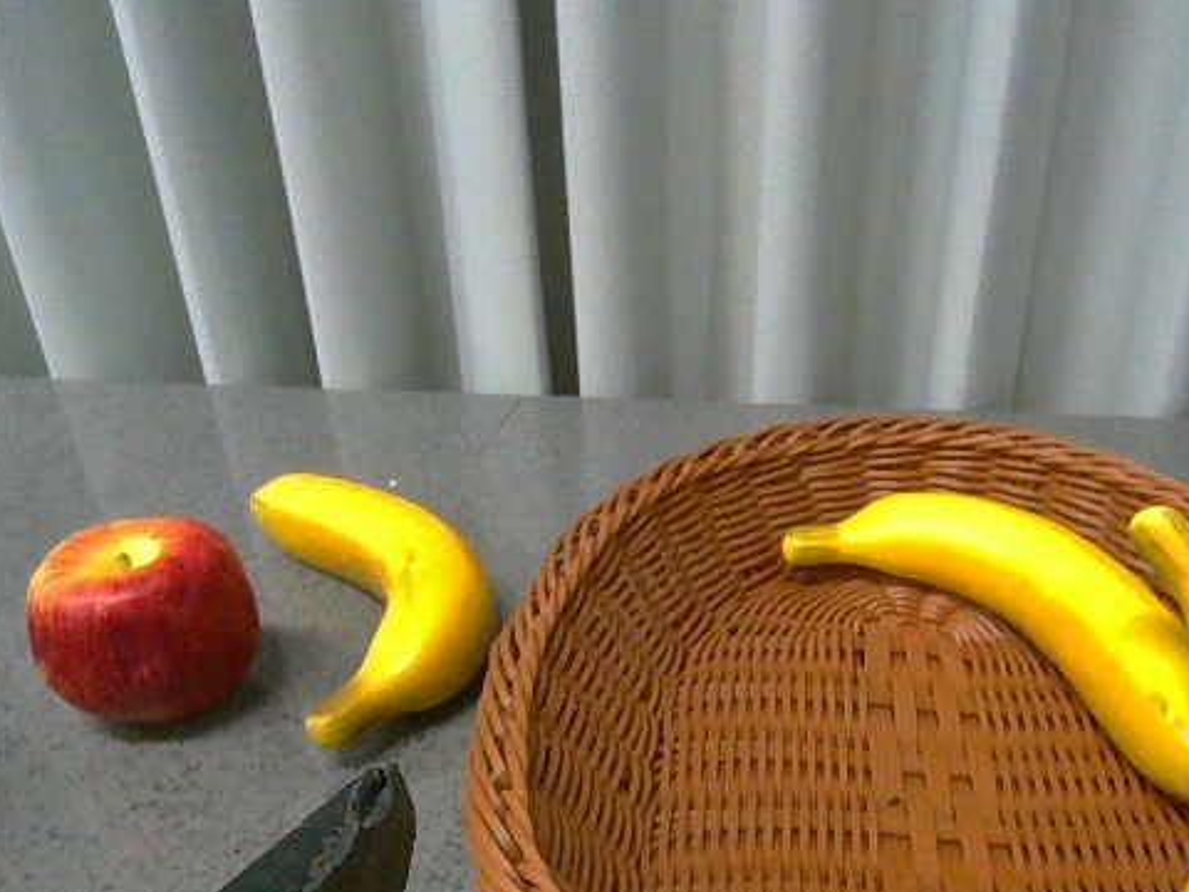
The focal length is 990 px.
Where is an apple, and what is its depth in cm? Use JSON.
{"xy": [139, 603], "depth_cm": 31.9}
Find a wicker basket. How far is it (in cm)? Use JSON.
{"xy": [823, 861], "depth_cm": 28.5}
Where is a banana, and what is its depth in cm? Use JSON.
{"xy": [370, 538], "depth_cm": 39.6}
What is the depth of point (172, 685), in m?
0.330
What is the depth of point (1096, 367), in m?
0.634
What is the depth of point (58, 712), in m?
0.354
